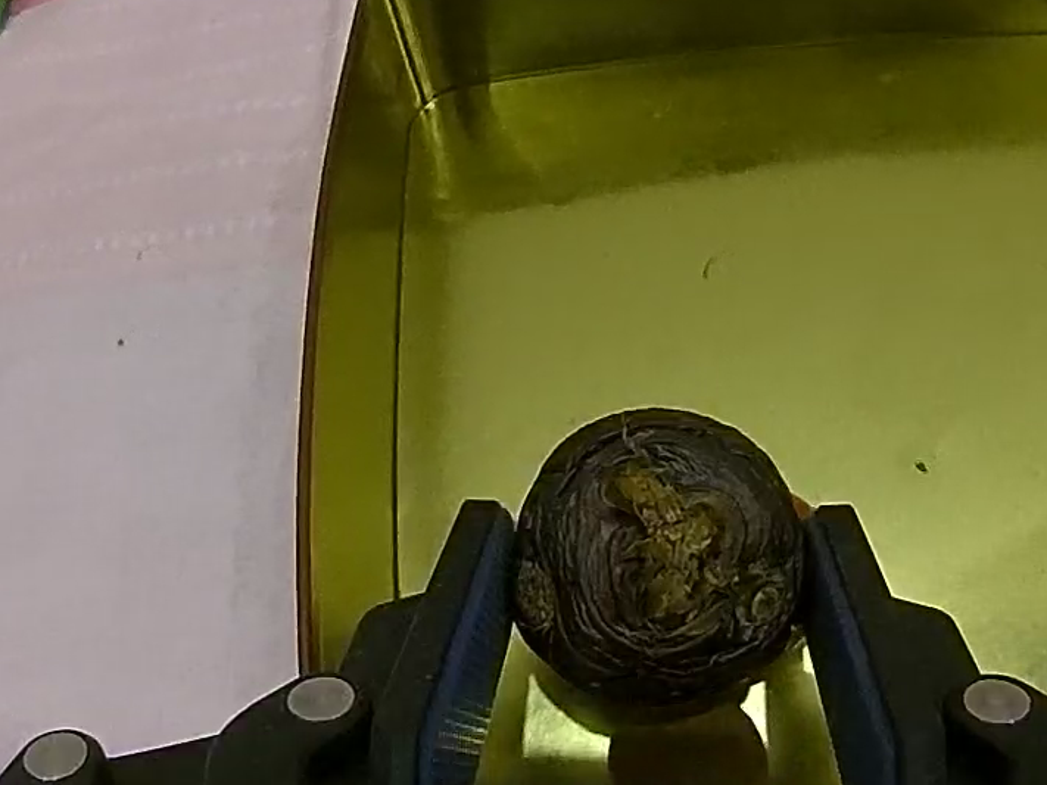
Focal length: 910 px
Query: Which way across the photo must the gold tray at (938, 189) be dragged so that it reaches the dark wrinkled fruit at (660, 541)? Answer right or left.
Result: left
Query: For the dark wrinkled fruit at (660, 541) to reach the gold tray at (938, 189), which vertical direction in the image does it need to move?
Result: up
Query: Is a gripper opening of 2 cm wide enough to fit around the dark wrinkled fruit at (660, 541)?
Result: no
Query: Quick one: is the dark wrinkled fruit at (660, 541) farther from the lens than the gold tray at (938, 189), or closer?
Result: closer
